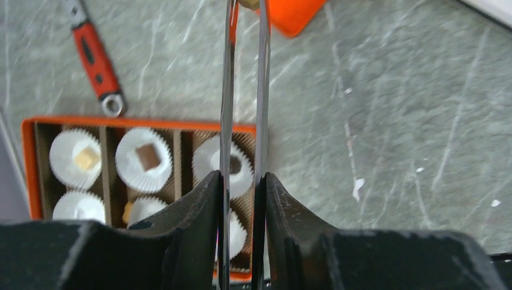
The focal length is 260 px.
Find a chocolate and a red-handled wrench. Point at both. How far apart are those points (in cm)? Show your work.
Chocolate: at (146, 151), depth ~ 36.6 cm
Red-handled wrench: at (95, 60), depth ~ 35.8 cm
Difference in the image plane ~ 14.4 cm
Depth difference = 36.6 - 35.8 = 0.8 cm
Distance = sqrt(difference in the image plane**2 + depth difference**2) = sqrt(14.4**2 + 0.8**2) = 14.4 cm
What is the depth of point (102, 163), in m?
0.35
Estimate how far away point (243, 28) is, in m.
0.34
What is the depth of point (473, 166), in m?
0.34
